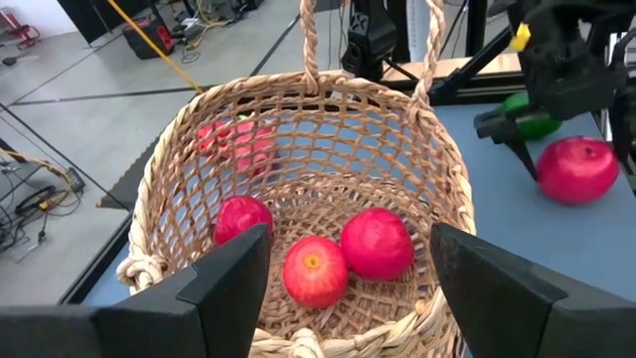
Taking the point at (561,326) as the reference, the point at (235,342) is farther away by 21 millimetres.
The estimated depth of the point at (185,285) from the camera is 64 millimetres.
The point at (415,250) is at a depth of 370 millimetres.
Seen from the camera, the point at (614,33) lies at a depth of 458 millimetres.
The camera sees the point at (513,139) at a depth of 373 millimetres.
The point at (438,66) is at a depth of 709 millimetres.
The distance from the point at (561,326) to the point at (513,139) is 377 millimetres.
